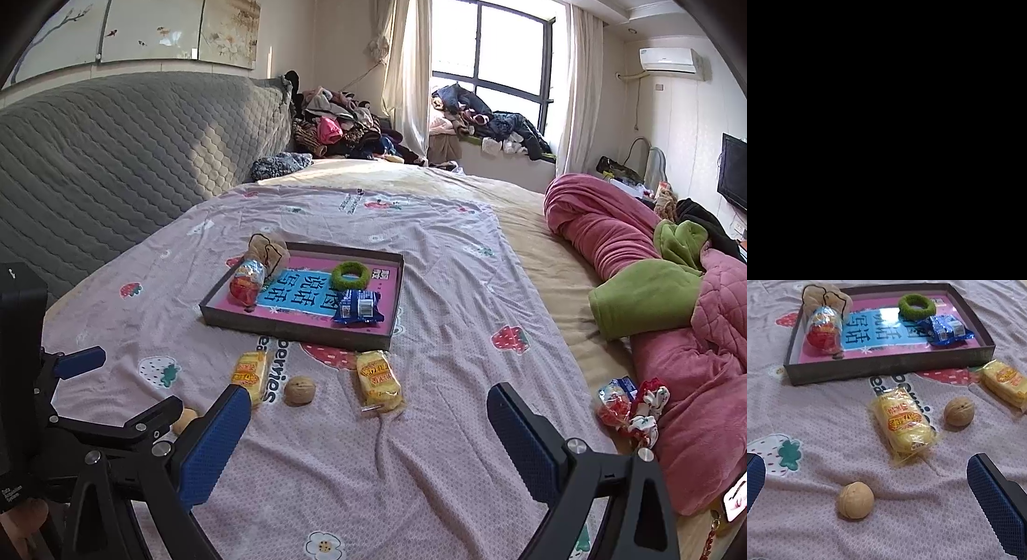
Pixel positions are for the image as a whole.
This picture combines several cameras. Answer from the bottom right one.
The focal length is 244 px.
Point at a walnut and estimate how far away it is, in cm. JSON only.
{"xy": [959, 413], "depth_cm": 24.3}
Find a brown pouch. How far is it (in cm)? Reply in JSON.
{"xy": [825, 295], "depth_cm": 42.2}
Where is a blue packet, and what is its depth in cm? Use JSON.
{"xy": [947, 330], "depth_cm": 34.9}
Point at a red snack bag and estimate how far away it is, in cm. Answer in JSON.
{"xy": [825, 330], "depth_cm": 34.7}
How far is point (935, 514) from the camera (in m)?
0.184
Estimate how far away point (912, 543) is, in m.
0.168
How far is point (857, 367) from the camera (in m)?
0.323
